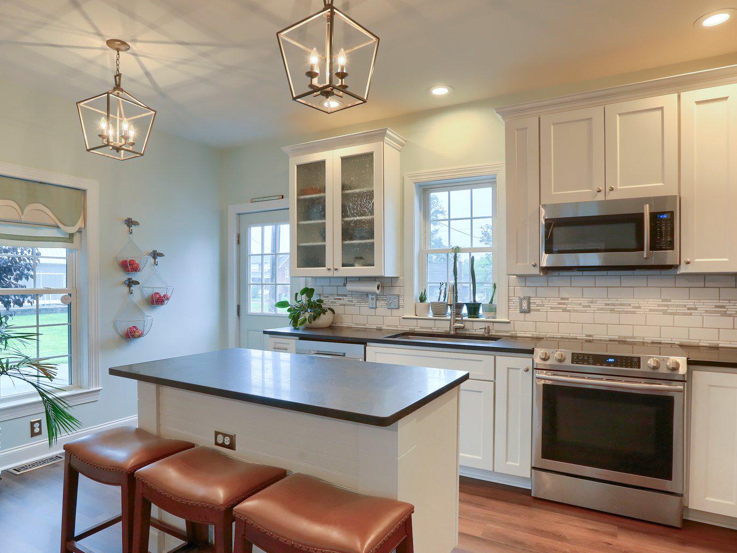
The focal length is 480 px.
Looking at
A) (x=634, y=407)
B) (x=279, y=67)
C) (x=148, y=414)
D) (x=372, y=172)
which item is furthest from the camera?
(x=372, y=172)

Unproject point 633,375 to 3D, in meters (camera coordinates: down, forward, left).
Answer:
(0.54, 2.63, -1.44)

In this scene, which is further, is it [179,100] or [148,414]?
[179,100]

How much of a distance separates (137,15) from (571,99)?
2565 millimetres

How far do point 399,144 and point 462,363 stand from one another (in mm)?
1904

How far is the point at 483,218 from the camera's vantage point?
3807 mm

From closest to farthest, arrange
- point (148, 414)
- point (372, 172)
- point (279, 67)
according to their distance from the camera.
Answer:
point (148, 414) → point (279, 67) → point (372, 172)

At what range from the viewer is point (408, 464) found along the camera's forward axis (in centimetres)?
160

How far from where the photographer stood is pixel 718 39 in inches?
111

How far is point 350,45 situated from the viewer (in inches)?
113

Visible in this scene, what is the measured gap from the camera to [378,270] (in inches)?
149

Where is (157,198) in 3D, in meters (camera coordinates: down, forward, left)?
(-0.72, 4.35, 1.95)

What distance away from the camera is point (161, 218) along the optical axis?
438cm

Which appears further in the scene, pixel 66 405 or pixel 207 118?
pixel 207 118

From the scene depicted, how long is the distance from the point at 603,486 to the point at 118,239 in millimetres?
3986

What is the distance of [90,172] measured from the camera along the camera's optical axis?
3815mm

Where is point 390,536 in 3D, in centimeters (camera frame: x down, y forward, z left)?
(75, 135, -6)

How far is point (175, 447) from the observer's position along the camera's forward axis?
1.89 m

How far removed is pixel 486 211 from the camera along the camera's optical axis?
379cm

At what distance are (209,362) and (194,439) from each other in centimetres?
40

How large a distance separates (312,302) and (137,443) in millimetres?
2305

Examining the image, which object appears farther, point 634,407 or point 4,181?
point 4,181

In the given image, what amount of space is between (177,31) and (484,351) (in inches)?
103
